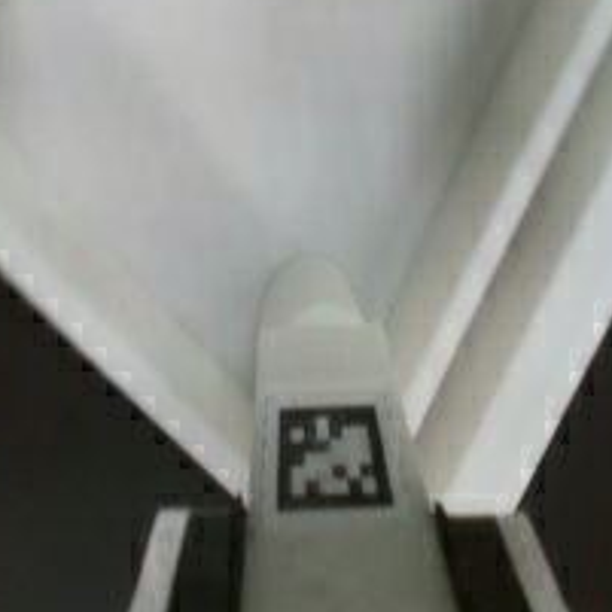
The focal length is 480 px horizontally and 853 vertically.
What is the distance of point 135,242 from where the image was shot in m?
0.141

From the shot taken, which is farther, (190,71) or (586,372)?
(586,372)

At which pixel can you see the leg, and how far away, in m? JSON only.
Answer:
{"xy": [315, 284], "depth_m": 0.141}

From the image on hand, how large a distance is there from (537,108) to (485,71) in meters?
0.024

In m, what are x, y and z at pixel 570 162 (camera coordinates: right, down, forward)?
(0.074, -0.022, 0.134)

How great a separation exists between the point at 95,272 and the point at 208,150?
3.6 centimetres

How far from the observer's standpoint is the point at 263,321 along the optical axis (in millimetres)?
146

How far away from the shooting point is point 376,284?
154mm

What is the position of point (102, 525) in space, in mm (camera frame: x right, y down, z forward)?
(-67, 40, 159)

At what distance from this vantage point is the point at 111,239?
0.457 feet

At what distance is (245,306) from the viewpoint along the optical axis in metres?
0.149

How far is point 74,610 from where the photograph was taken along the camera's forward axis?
16.3 centimetres

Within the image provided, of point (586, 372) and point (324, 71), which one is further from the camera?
point (586, 372)

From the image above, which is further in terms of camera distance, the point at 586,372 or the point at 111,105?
the point at 586,372

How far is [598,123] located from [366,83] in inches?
2.48

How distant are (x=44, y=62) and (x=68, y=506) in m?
0.078

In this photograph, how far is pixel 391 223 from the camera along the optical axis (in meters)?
0.151

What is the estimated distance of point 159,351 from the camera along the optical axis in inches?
5.15
